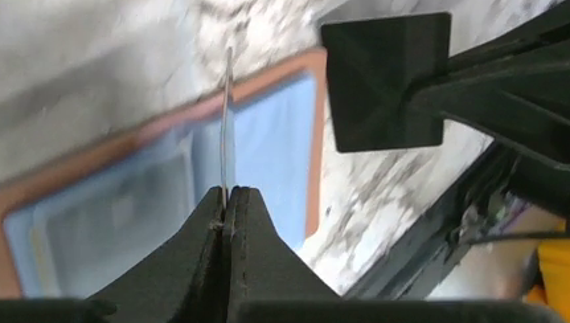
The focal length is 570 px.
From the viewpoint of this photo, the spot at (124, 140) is 19.1 cm away.
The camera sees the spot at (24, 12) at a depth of 14.6 cm.
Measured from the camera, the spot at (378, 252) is 41.1 cm away.
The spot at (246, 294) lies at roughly 8.0 cm from the camera.
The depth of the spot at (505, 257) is 71.8 cm.
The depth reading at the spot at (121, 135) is 18.8 cm.
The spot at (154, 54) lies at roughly 18.5 cm from the camera.
